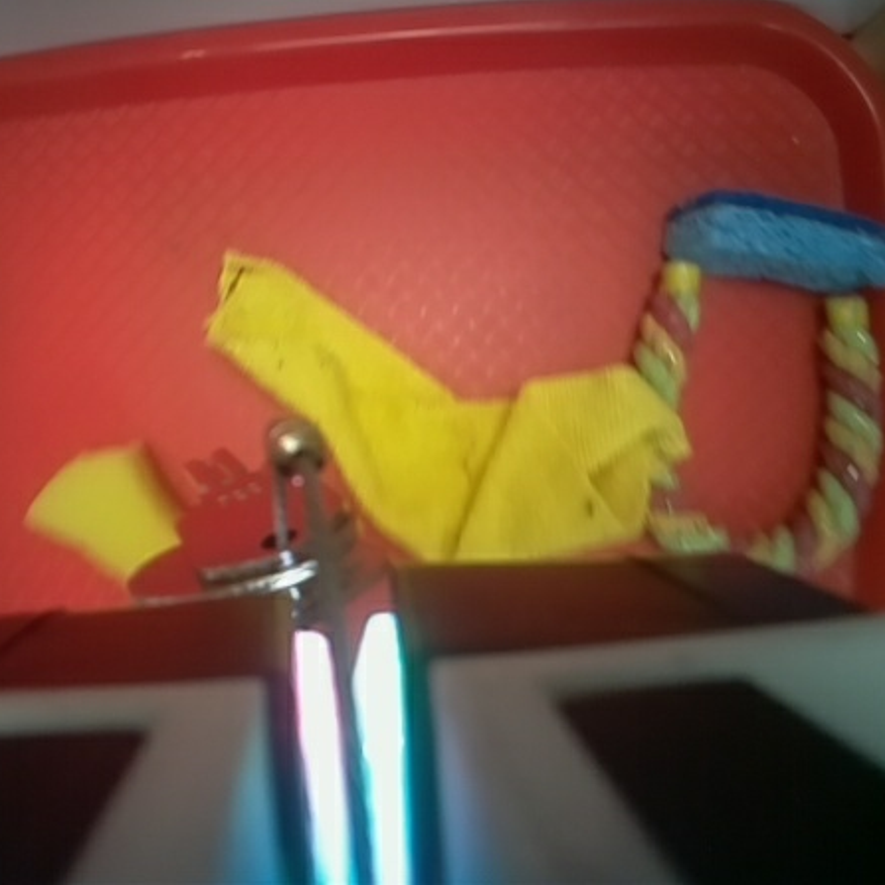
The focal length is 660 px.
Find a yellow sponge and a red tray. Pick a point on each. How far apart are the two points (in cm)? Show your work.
Yellow sponge: pixel (103, 507), depth ≈ 21.9 cm
Red tray: pixel (8, 230), depth ≈ 25.4 cm
Offset in the image plane ≈ 11.7 cm
Depth offset = 25.4 - 21.9 = 3.5 cm
Total distance = √(offset in the image plane² + depth offset²) = √(11.7² + 3.5²) = 12.2 cm
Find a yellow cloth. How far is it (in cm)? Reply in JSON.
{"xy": [422, 440], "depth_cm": 22.3}
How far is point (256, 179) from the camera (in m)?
0.24
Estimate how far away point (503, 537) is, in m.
0.21
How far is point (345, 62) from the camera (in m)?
0.24
